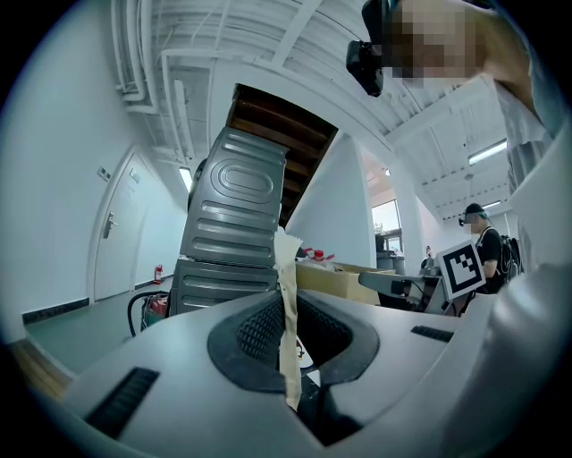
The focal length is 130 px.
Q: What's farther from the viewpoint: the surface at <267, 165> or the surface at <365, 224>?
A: the surface at <365, 224>
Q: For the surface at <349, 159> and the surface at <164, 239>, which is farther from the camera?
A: the surface at <164, 239>
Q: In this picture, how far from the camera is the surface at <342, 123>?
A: 1.3 meters
